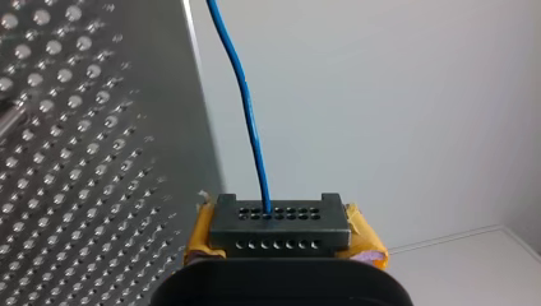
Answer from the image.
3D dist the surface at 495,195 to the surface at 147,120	141 cm
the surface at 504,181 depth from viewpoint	136 cm
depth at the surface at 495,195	138 cm
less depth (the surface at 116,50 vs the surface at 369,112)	The surface at 116,50
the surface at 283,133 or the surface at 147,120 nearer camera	The surface at 147,120
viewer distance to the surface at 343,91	103 cm
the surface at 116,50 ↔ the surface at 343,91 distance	83 cm
